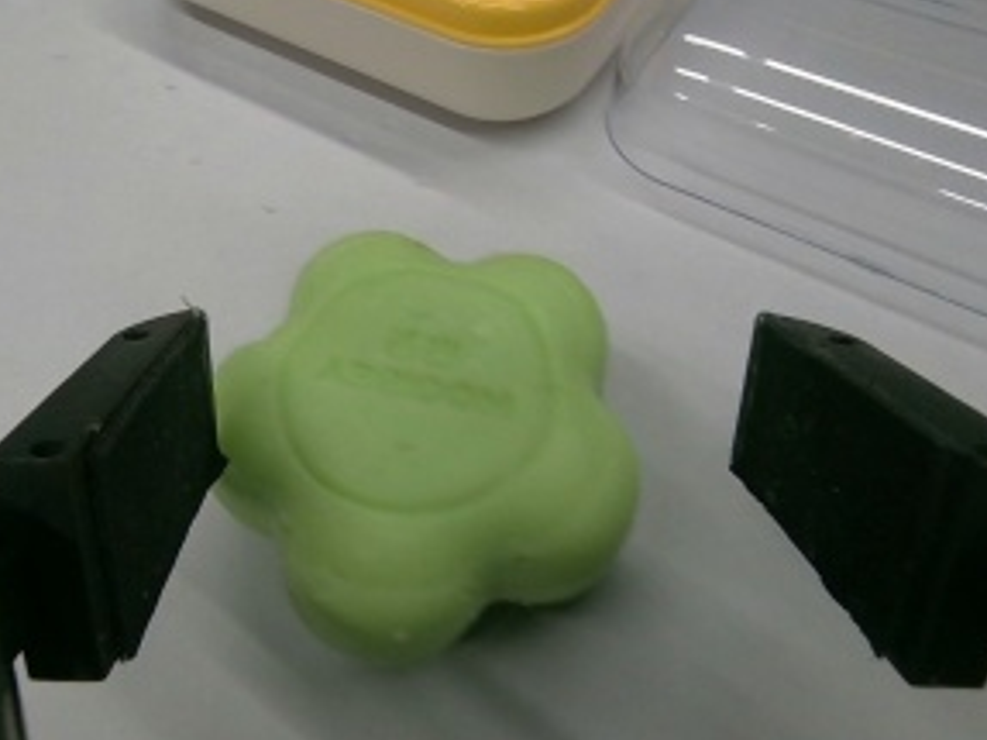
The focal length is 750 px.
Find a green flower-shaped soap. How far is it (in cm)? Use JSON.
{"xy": [435, 435], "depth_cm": 10.1}
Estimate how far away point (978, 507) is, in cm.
6.5
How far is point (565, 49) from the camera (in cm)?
15.8
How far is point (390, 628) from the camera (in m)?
0.09
